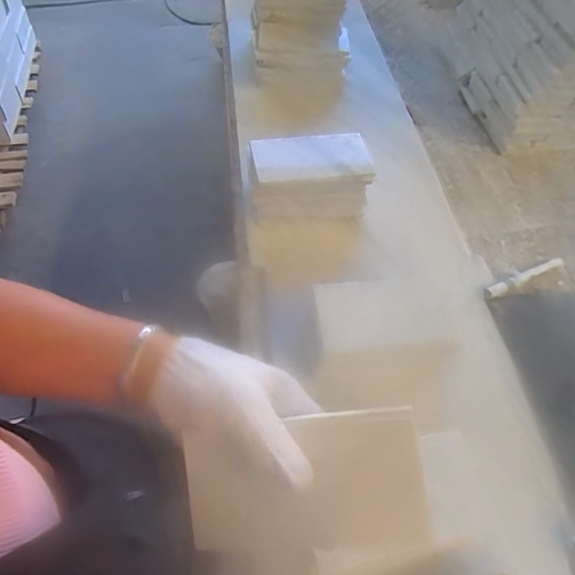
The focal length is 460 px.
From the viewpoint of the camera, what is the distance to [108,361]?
33.6 cm

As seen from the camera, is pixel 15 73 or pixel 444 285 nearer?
pixel 444 285

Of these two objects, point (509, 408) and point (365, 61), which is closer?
point (509, 408)

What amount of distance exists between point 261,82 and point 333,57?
0.131 meters

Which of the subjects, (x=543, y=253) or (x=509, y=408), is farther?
(x=543, y=253)

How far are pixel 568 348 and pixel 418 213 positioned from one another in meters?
0.255

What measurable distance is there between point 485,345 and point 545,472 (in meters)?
0.136

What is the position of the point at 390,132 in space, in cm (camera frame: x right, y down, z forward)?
(17.2, -26.2, 76.3)

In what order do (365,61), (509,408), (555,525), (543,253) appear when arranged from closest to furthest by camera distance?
(555,525), (509,408), (543,253), (365,61)

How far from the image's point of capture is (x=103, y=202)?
1.699m

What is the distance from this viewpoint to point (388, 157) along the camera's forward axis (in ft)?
2.431

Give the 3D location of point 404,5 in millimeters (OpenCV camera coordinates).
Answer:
(267, -646, 1006)

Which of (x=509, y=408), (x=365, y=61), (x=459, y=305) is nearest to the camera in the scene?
(x=509, y=408)

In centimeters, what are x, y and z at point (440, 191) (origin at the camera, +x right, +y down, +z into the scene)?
(23.7, -15.2, 72.1)

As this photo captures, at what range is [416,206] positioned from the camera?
0.702 m

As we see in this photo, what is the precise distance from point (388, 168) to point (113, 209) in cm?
131.8

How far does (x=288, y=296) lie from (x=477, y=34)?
63.0 cm

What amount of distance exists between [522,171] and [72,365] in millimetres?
738

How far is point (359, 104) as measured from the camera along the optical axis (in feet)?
2.561

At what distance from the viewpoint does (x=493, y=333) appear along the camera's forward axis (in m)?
0.582

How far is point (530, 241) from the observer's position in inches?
27.13

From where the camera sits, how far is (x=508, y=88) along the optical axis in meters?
0.733

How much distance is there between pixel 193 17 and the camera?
2.124 metres
